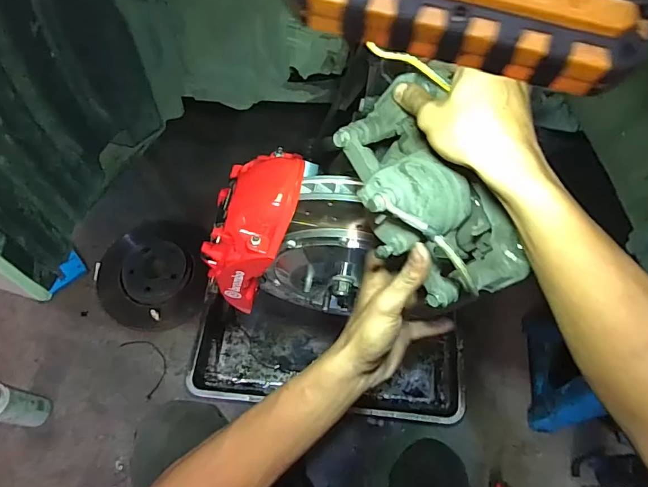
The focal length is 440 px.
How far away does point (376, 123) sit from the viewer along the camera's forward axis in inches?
17.21

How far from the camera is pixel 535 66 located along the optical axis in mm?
134

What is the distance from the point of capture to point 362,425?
93.3 centimetres

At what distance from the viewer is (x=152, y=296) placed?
1019 mm

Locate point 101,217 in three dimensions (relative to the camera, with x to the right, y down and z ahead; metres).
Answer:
(-0.588, -0.067, 1.133)

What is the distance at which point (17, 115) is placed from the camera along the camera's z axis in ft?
1.702

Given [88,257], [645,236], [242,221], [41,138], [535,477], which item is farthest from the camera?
[88,257]

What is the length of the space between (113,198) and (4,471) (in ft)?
2.174

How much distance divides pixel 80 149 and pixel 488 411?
94.0cm

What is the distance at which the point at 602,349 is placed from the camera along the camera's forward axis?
0.994ft

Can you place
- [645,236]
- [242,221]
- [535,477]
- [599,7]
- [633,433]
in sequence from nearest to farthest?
[599,7] < [633,433] < [242,221] < [645,236] < [535,477]

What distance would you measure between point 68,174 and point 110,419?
0.554 meters

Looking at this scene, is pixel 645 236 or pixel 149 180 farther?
pixel 149 180

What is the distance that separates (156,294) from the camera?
1018 mm

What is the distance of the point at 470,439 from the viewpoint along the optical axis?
0.909 metres

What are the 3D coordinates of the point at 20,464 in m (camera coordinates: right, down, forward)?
(-0.644, 0.468, 0.892)

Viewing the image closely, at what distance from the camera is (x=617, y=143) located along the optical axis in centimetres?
69.2

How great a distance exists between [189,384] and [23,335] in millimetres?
424

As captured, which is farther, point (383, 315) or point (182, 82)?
point (182, 82)

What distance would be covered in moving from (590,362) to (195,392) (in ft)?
2.663

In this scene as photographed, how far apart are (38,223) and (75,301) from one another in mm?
593

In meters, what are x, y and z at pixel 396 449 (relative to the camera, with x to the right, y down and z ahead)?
(0.153, 0.440, 0.919)

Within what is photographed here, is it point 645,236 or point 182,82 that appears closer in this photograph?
point 645,236
